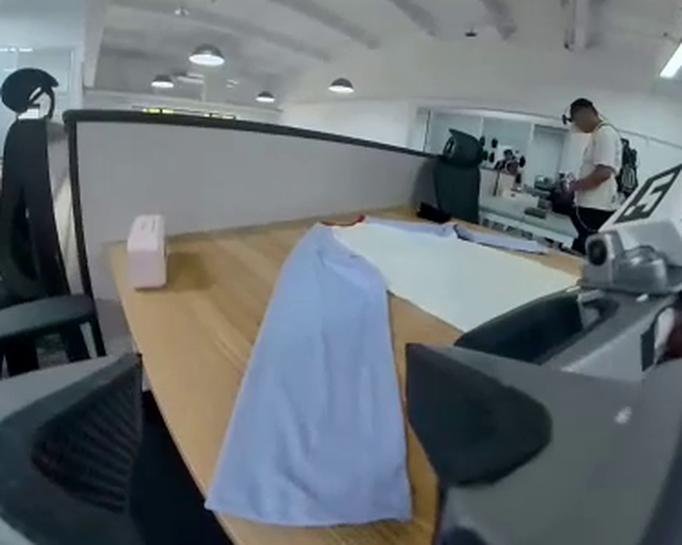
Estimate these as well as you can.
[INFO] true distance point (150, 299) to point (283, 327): 0.18 m
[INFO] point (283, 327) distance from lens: 0.33 m
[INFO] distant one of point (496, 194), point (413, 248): point (496, 194)
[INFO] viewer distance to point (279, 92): 6.13 m
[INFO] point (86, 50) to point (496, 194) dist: 5.51 m
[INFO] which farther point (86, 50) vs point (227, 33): point (227, 33)
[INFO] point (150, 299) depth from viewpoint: 0.30 m
